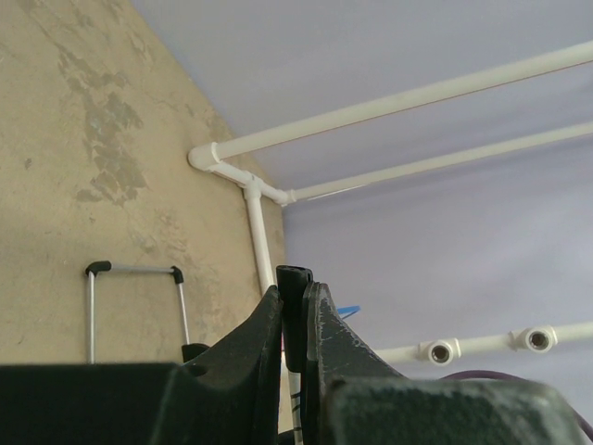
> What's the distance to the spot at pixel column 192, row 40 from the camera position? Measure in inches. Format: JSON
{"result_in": 25.5}
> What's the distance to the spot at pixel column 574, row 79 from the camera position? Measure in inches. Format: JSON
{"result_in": 29.8}
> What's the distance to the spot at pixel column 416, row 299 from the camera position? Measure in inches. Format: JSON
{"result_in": 33.6}
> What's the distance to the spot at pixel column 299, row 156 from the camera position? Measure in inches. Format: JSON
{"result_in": 36.5}
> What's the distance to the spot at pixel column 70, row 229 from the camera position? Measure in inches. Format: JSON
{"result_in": 15.2}
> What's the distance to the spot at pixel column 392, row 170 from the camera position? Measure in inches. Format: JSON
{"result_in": 35.1}
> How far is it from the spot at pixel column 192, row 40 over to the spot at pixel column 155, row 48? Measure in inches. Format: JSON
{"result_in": 2.5}
